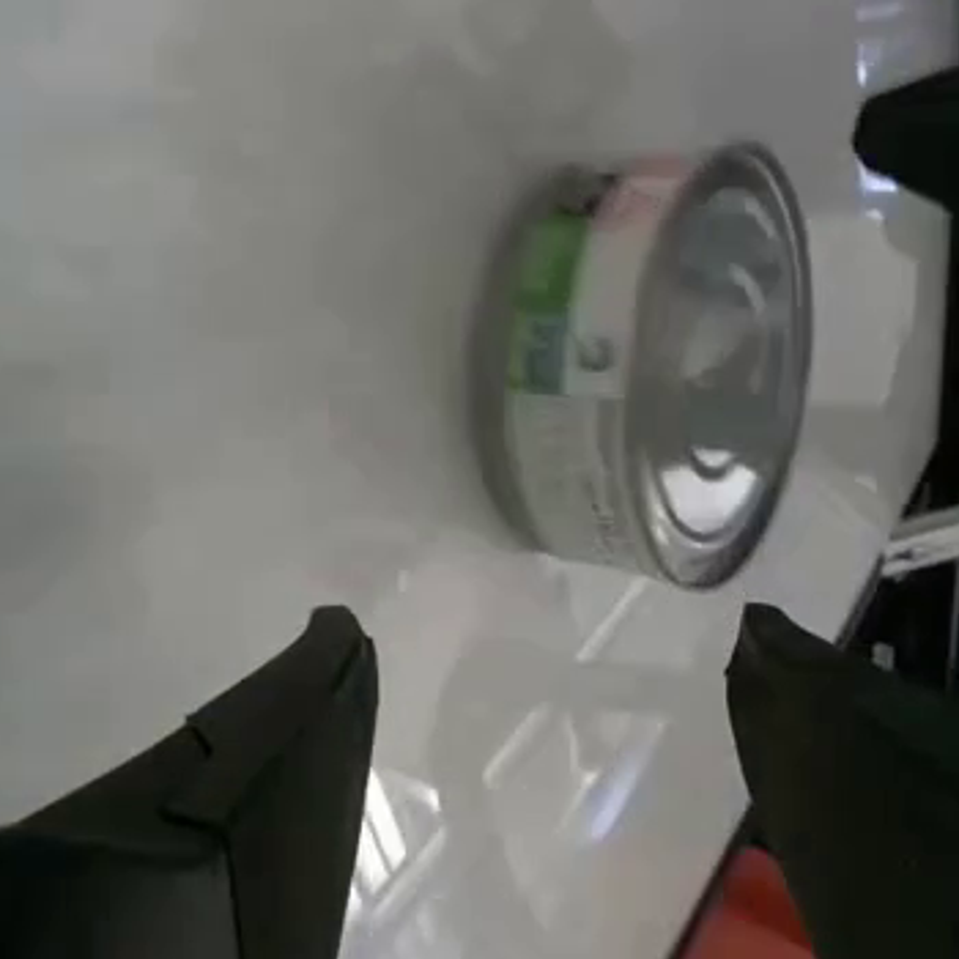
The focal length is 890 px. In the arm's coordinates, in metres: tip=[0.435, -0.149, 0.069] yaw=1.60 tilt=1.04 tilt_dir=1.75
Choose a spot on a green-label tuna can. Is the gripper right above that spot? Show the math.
Green-label tuna can: at (645, 327)
Spot straight below the gripper: (264, 593)
Offset right in the image ≈ 0.048 m
Offset up in the image ≈ 0.039 m
Image right, in the arm's axes = (cos(yaw), sin(yaw)) = (cos(1.60), sin(1.60)) = (-0.029, 1.000)
Image up, in the arm's axes = (-sin(yaw), cos(yaw)) = (-1.000, -0.029)
Move = offset right · image right + offset up · image up = 0.048 · (-0.029, 1.000) + 0.039 · (-1.000, -0.029) = (-0.040, 0.047) m
Target = tip + move = (0.435, -0.149) + (-0.040, 0.047) = (0.395, -0.102) m
Distance to move = √((-0.040)² + 0.047²) = 0.062 m
Lined up (within 0.02 m)? 0.062 ≥ 0.02, so no
